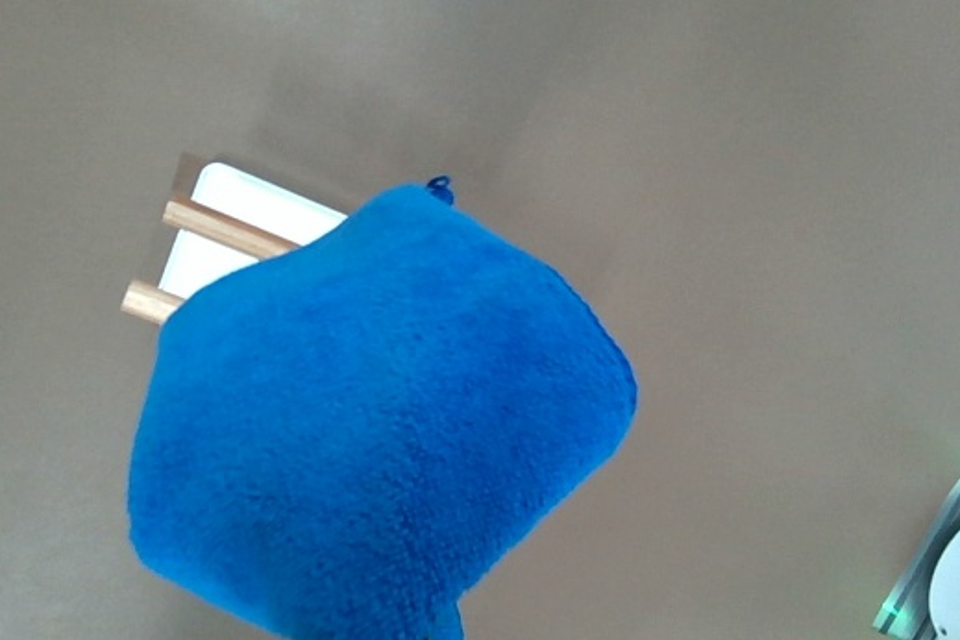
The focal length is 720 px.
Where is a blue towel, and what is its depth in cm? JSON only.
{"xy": [376, 404], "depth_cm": 16.1}
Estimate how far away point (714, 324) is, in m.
0.52
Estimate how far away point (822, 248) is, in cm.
52.6
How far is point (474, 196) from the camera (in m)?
0.47
